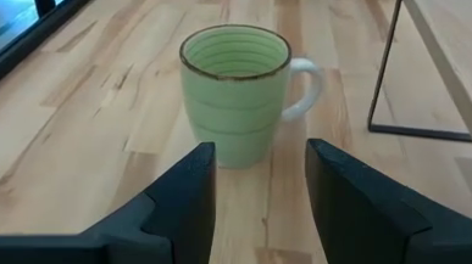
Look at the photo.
how far in front of the tool tip is the handle @ <304, 66>, along the approach -> 22.5 cm
How far should the end effector advance along its axis to be level with the green mug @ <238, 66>? -> 23.3 cm
For the handle @ <304, 66>, what's the left/right correction for the gripper? -> 5.8 cm right
